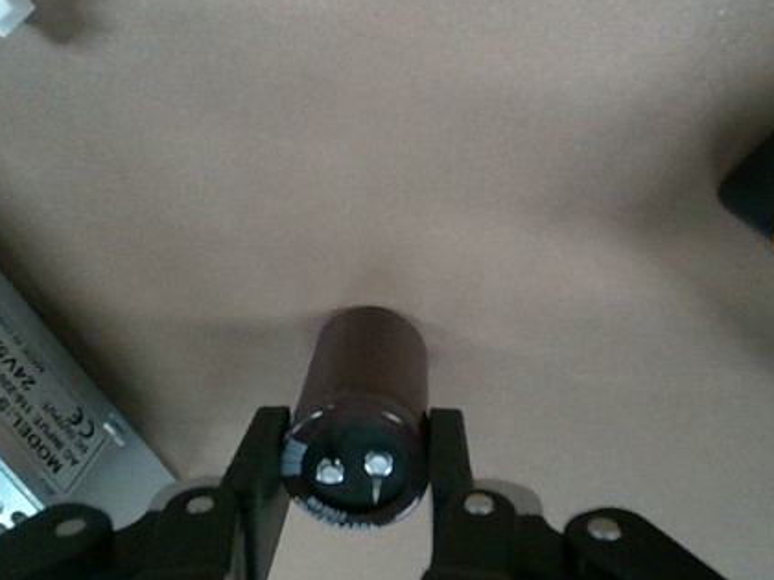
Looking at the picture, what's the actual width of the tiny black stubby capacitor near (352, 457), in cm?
2.5
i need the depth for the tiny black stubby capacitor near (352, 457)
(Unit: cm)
13.6
